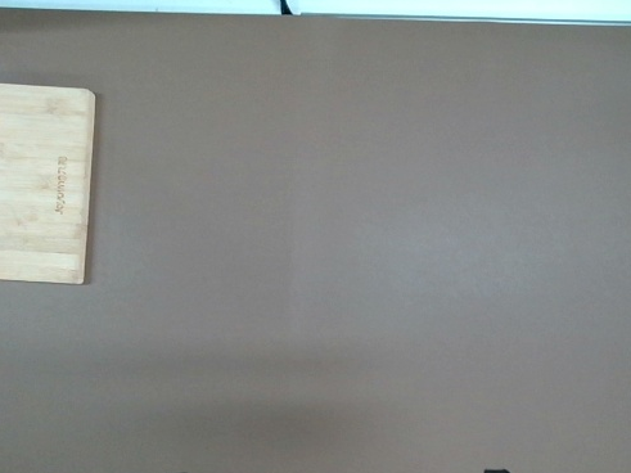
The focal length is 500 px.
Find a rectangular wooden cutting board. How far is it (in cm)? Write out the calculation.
Position in the image: (23, 135)
Edge pixels: (14, 280), (26, 86)
Size in pixels = sqrt((26 - 14)^2 + (280 - 86)^2) = 194 px
Real size ≈ 24.0 cm
Distance = focal length * real size / size in pixels = 500 * 24.0 / 194 = 61.9 cm
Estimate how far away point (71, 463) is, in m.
0.62
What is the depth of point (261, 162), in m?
0.61
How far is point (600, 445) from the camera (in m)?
0.61
